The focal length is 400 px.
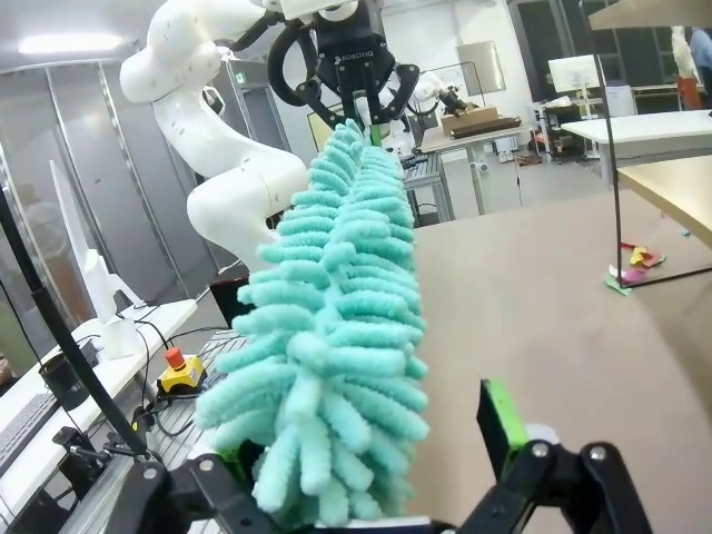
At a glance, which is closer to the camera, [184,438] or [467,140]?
[184,438]

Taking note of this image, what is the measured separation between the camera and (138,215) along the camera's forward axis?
3575mm

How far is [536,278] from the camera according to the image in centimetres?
54.8

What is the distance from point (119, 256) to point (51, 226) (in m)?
0.860

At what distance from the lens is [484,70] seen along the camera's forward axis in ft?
17.550

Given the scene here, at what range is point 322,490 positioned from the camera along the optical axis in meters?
0.099

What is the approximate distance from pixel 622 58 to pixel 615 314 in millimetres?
7037

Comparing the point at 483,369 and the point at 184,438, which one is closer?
the point at 483,369

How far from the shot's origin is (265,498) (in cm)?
9.5

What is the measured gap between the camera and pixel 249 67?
492.0 centimetres

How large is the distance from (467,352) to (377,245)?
0.327 meters

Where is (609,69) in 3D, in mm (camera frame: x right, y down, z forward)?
(4199, -3448, 5078)

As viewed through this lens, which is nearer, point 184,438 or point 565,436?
point 565,436

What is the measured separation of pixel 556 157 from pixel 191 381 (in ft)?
17.285

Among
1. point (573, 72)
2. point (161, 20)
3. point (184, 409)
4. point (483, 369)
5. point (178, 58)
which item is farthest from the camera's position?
point (573, 72)

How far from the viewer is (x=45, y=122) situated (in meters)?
2.421

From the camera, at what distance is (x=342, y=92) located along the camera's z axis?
15.00 inches

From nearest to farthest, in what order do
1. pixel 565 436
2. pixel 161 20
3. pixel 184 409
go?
pixel 565 436, pixel 161 20, pixel 184 409

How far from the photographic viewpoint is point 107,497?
0.550 m

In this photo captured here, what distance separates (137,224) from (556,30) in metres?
6.644

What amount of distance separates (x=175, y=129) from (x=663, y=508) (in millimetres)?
879

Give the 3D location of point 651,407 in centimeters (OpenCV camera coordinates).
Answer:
(26.8, 11.9, 28.0)

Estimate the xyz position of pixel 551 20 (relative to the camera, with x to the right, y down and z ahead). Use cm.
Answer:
(315.6, -415.9, 500.3)
